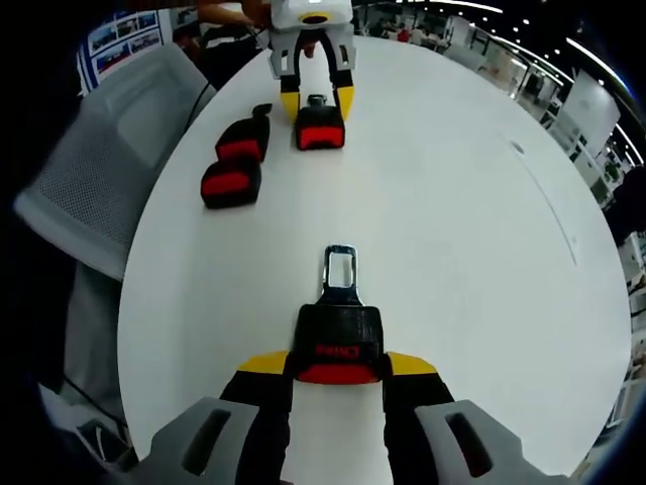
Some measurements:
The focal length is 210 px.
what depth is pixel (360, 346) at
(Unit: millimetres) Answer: 106
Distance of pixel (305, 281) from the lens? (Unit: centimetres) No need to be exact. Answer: 16
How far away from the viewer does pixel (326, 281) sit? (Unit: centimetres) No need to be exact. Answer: 15
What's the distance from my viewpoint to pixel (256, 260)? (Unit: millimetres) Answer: 162
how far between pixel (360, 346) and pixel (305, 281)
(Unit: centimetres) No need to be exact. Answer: 7
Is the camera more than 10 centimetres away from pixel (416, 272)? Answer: Yes
